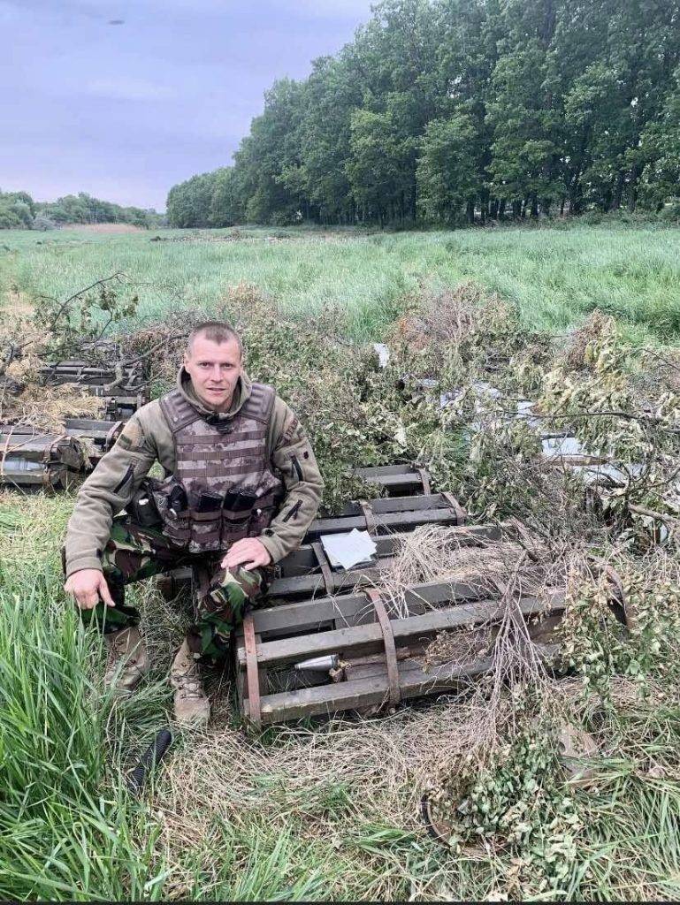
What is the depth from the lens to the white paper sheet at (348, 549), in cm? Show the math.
Opposite edges: (325, 555), (376, 544)
Actual size parallel to the image plane ~ 28.2 cm
Size in pixels = sqrt((376 - 325)**2 + (555 - 544)**2) = 52 px
Focal length ~ 560 px
Distance from the camera = focal length * actual size / size in pixels = 560 * 28.2 / 52 = 303.7 cm
